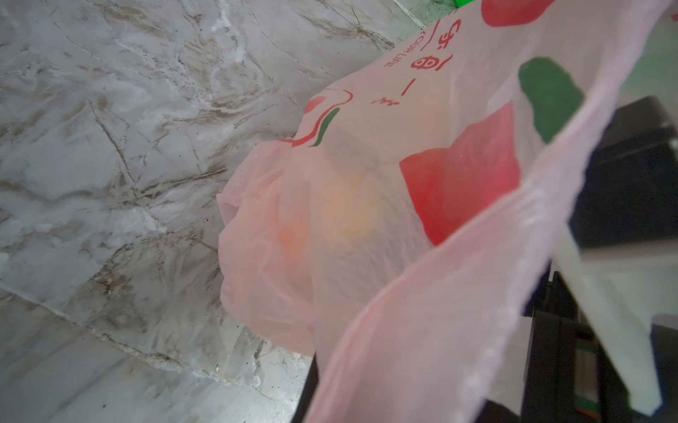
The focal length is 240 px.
The distance between the lens and pixel (170, 384) is 7.9 in.
The depth of pixel (78, 360) is 7.5 in.
Of pixel (604, 410) and pixel (213, 283), the camera is closer to pixel (604, 410).
